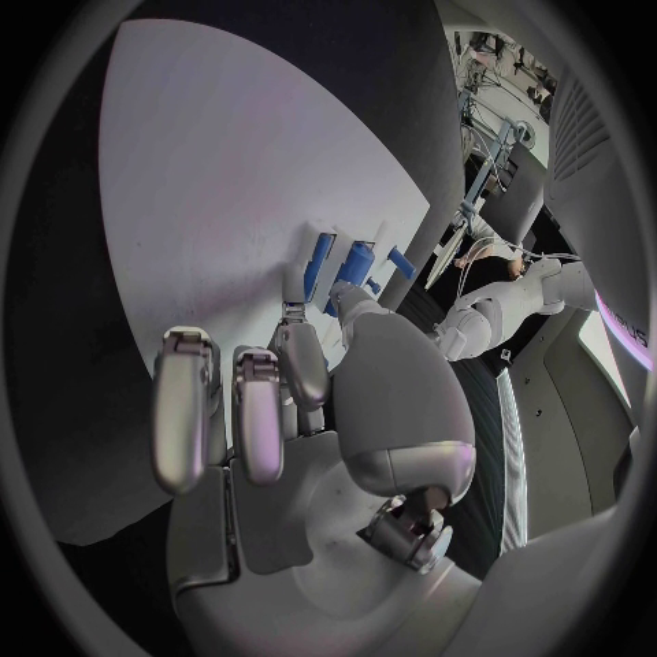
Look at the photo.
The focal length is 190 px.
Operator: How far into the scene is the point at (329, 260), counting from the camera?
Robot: approx. 139 millimeters
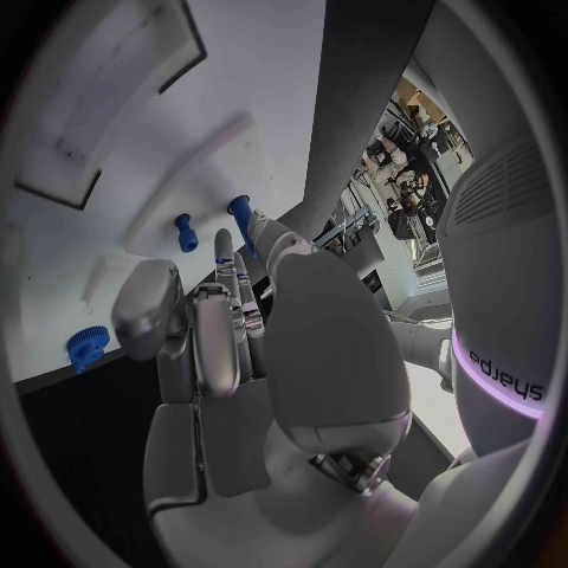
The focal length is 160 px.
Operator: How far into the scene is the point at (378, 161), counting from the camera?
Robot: approx. 1958 millimeters
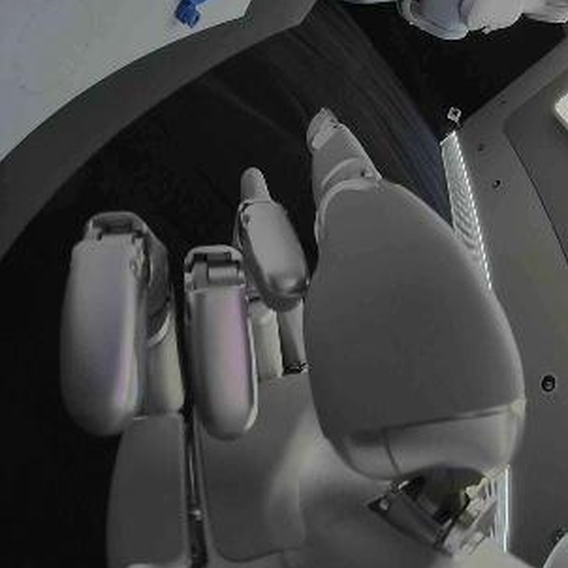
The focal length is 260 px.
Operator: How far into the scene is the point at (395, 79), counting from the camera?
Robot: approx. 2041 millimeters
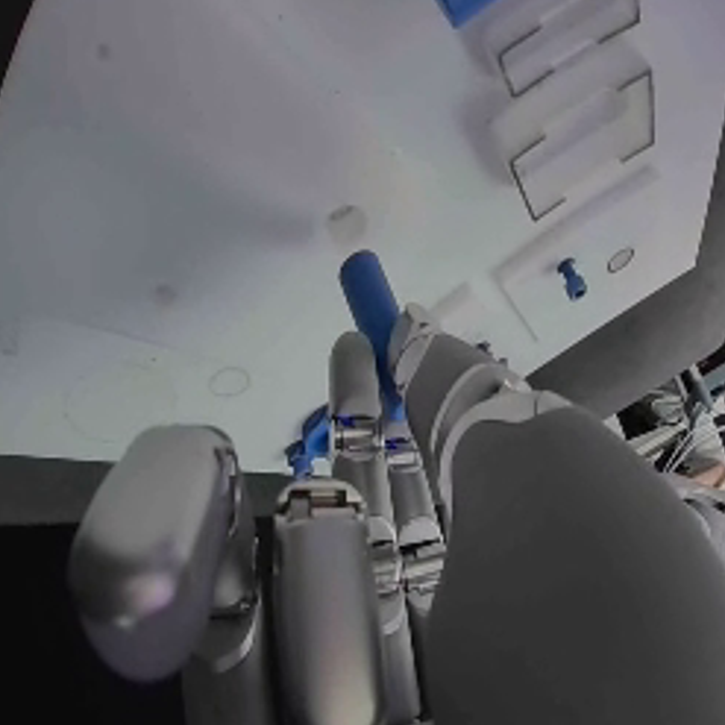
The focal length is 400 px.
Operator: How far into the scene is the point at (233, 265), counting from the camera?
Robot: approx. 169 millimeters
